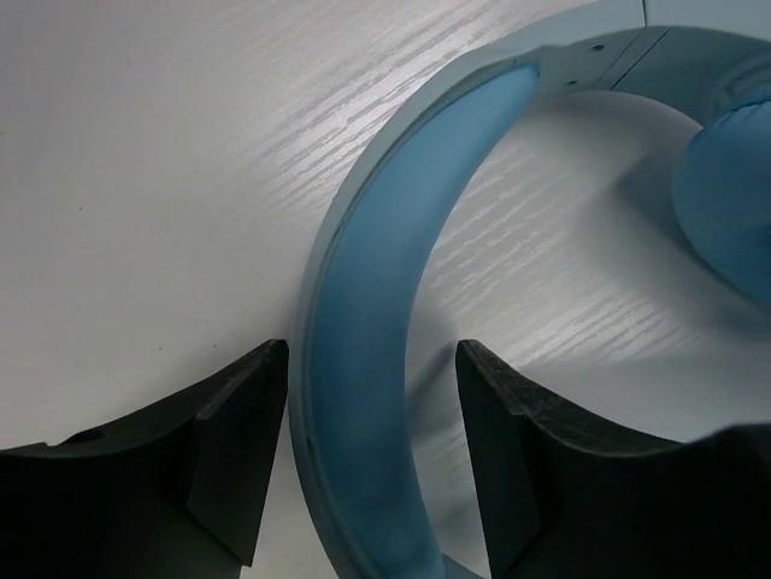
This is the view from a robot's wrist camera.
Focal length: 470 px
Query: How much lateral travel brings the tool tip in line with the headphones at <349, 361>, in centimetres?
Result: Estimate: 0.4 centimetres to the left.
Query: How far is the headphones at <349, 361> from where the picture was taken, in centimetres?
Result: Roughly 11.8 centimetres from the viewpoint.
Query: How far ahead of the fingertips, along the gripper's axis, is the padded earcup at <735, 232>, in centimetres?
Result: 1.0 centimetres ahead.
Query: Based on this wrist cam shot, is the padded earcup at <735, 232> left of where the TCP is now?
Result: no
